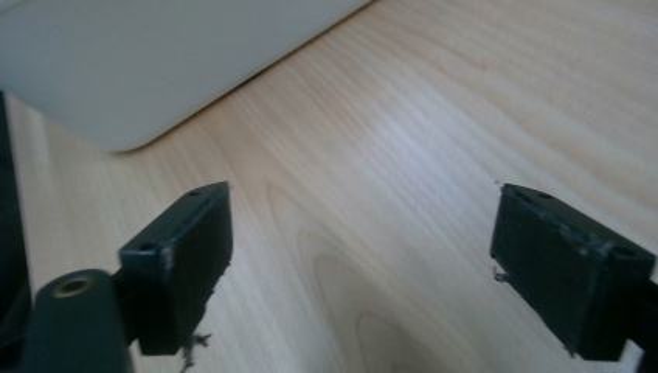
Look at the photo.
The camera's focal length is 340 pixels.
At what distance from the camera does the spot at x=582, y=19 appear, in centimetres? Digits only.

18.2

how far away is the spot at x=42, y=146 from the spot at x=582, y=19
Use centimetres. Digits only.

33.9

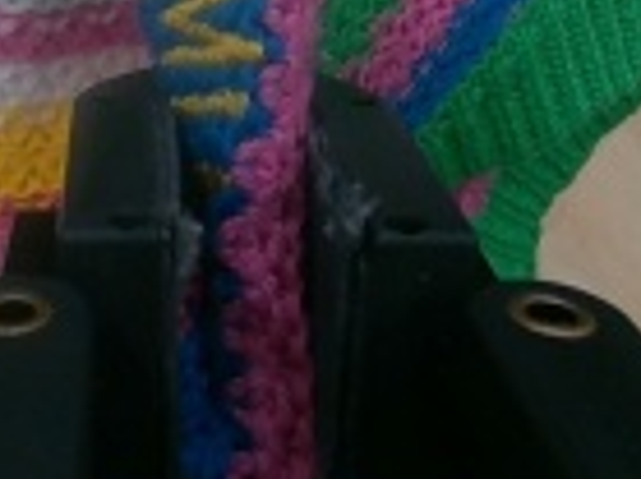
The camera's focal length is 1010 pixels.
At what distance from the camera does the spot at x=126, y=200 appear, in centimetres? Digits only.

7.6

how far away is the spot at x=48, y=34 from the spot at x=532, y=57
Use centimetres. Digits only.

5.5

